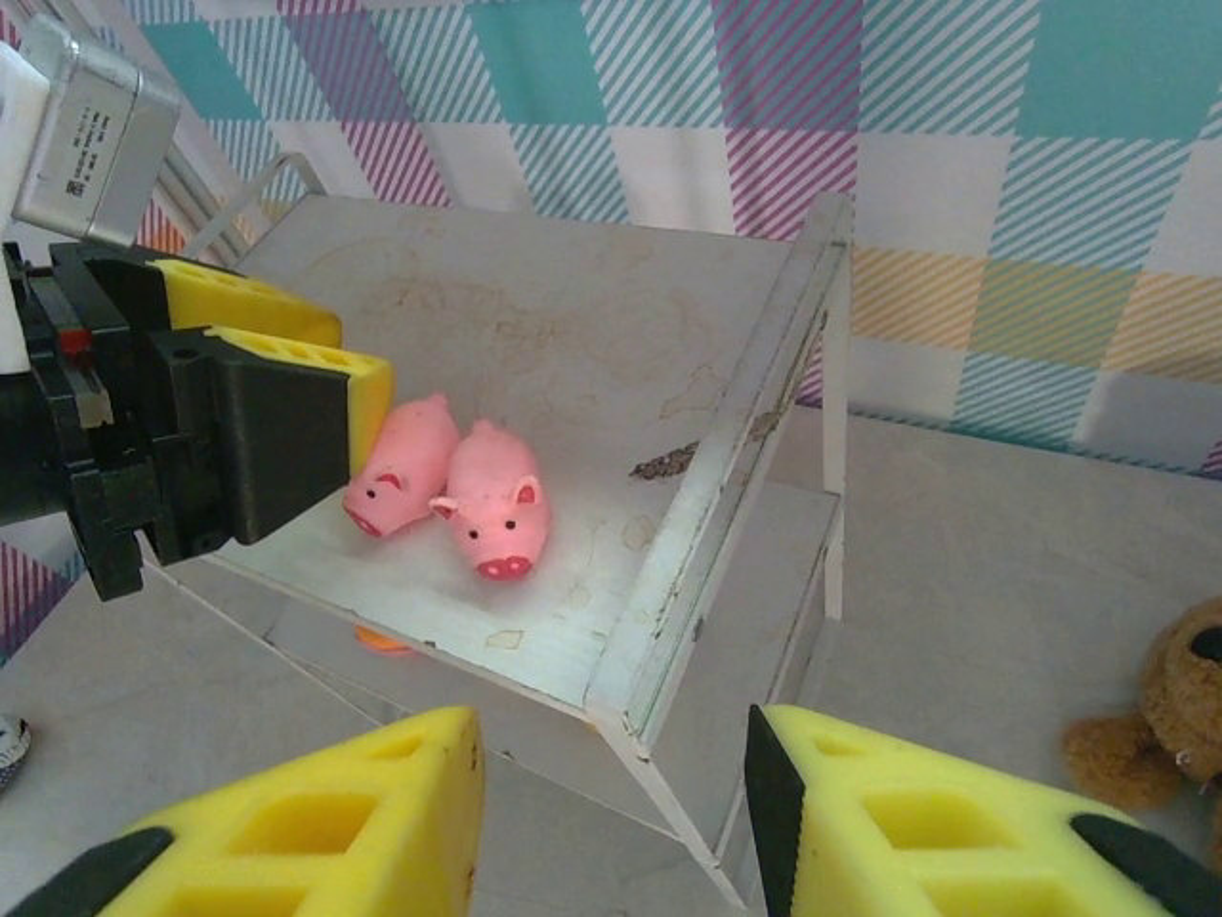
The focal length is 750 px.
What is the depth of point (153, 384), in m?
0.196
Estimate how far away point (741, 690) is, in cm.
36.7
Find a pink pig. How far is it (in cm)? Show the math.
Location: (493, 505)
Edge pixels: (470, 558), (526, 445)
Apparent size = sqrt((526 - 470)**2 + (558 - 445)**2) = 126 px
Real size ~ 3.9 cm
Depth = focal length * real size / apparent size = 750 * 3.9 / 126 = 23.2 cm
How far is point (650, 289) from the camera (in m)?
0.297
